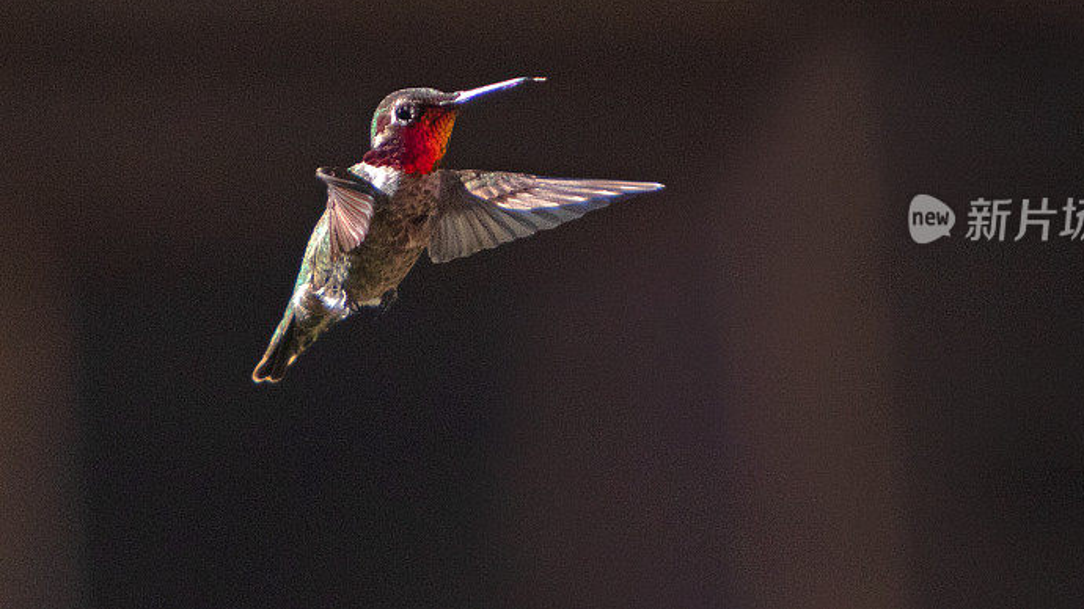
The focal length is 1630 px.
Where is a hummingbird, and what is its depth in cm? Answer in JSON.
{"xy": [413, 215], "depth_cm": 36.1}
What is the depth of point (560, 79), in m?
0.532
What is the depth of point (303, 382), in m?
0.532
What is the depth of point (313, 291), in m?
0.374
